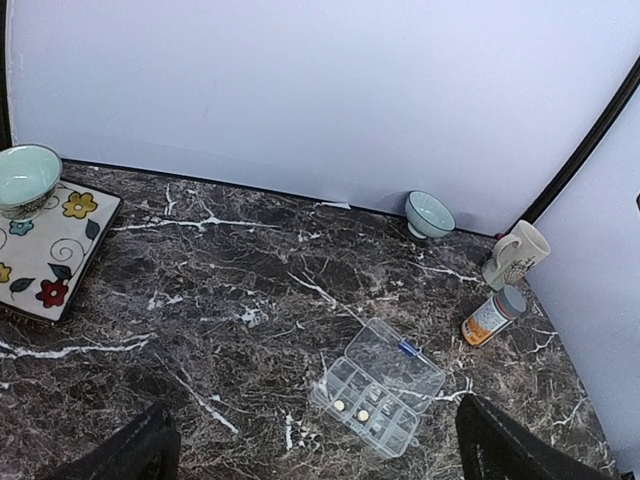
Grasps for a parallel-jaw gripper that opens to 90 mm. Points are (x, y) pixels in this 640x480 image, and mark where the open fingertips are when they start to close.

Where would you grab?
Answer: [[488, 291], [515, 326]]

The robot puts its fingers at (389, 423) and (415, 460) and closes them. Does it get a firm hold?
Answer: Yes

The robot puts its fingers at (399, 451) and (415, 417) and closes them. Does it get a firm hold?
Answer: No

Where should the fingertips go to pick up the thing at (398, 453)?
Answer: [[397, 429], [411, 449]]

